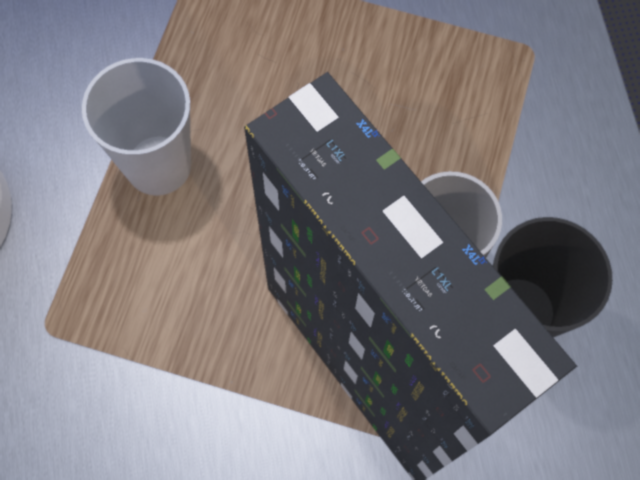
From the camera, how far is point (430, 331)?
17.00 inches

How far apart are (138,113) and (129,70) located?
0.057 meters

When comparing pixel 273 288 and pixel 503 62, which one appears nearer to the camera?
pixel 273 288

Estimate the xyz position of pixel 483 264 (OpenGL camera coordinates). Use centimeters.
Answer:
(8.0, -1.2, -44.3)

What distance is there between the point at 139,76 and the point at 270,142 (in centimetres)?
28.4

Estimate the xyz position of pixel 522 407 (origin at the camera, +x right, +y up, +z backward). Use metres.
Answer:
(0.093, -0.077, -0.421)

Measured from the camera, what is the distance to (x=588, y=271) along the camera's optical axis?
675 millimetres

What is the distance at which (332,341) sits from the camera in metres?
0.631

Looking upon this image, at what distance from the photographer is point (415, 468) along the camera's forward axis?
0.655 m

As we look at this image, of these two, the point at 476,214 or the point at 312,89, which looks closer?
the point at 312,89

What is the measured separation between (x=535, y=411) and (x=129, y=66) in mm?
415

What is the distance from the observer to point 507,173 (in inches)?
31.03

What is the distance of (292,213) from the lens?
19.41 inches

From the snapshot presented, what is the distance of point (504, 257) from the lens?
2.260 feet

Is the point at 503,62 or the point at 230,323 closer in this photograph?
the point at 230,323

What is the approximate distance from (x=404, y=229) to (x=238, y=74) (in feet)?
1.344

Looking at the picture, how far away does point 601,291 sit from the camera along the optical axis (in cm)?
65.1
